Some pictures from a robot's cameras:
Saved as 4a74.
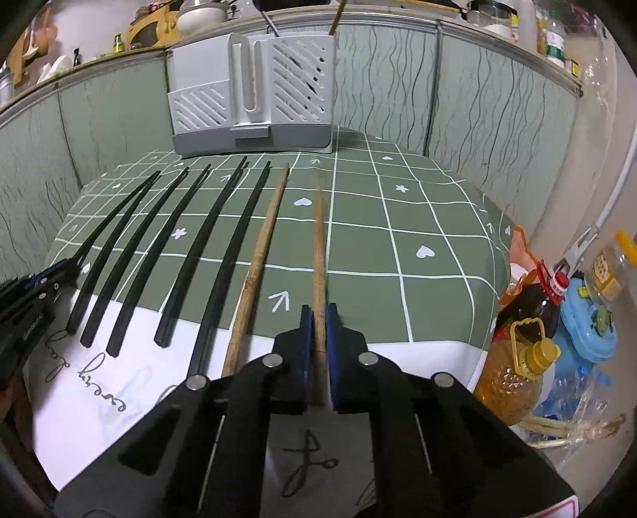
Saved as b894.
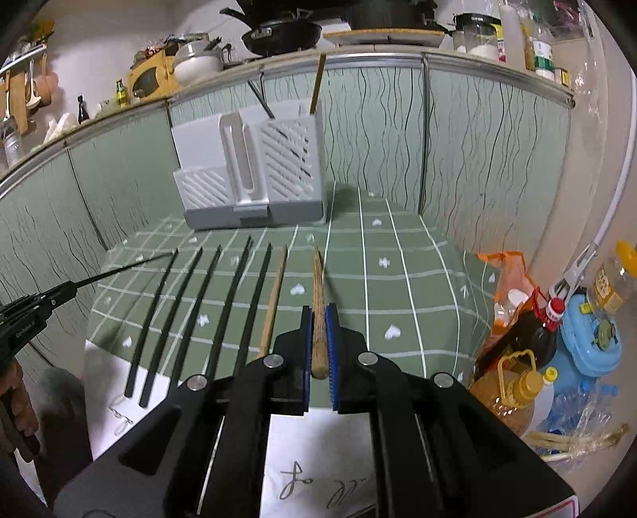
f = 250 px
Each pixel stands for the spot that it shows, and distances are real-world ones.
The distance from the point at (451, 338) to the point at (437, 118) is 51.3cm.
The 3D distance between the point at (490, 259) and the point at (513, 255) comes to 8.8cm.
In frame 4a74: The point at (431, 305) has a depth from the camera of 13.2cm.
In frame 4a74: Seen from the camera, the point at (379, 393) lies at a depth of 6.3cm.
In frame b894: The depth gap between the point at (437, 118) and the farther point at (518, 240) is 8.1cm.
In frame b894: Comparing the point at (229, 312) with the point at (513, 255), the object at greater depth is the point at (513, 255).
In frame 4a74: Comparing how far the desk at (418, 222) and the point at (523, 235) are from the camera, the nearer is the desk at (418, 222).
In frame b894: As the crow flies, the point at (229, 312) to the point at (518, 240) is 77.2cm.
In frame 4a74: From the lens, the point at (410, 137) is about 54.8cm away.
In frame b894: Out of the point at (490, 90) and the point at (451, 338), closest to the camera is the point at (451, 338).
